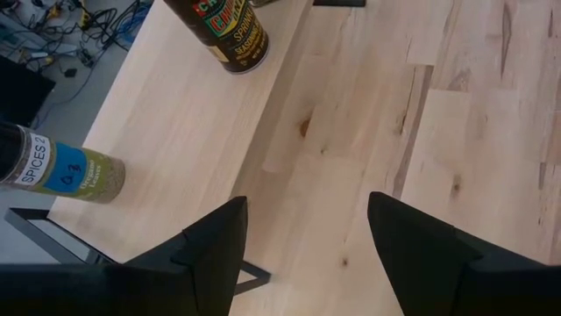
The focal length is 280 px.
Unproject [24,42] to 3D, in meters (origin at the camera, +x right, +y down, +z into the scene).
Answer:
(-1.981, -0.907, 2.161)

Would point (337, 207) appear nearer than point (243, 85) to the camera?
No

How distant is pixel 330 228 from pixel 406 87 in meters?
0.196

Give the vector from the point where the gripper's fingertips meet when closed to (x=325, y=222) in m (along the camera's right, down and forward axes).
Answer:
(0.040, 0.054, 0.225)

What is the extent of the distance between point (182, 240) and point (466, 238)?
0.070 m

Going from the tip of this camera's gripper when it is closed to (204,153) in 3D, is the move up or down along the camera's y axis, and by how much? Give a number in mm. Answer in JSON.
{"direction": "up", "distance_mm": 25}

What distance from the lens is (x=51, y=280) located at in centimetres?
3.4

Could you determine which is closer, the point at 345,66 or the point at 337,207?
the point at 337,207

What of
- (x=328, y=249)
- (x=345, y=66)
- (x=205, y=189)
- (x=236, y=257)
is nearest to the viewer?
(x=236, y=257)

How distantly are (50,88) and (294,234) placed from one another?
2.450 metres

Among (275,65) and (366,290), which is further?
(366,290)

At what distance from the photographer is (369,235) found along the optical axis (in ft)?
1.032

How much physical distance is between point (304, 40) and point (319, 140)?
16.3 centimetres

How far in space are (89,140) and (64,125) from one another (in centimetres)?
198.8

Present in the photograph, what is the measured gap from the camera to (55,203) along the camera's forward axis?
0.290 metres

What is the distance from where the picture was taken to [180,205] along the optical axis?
23.4 cm

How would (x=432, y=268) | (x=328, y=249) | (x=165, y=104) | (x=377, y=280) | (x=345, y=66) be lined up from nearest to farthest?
1. (x=432, y=268)
2. (x=165, y=104)
3. (x=377, y=280)
4. (x=328, y=249)
5. (x=345, y=66)

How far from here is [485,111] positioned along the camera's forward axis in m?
0.311

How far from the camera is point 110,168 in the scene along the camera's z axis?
0.836 feet

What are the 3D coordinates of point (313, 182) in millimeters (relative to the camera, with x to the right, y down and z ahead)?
(38, 27, 355)

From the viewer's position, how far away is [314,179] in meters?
0.355

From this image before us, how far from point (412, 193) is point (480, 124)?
10.6 cm

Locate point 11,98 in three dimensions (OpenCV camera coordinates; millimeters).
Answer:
(-1788, -409, 1854)

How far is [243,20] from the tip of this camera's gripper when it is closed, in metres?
0.167

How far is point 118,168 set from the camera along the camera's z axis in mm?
264

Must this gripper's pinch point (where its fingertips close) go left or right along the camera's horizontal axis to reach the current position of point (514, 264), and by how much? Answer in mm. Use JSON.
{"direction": "right", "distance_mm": 37}

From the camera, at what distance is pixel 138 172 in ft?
0.860
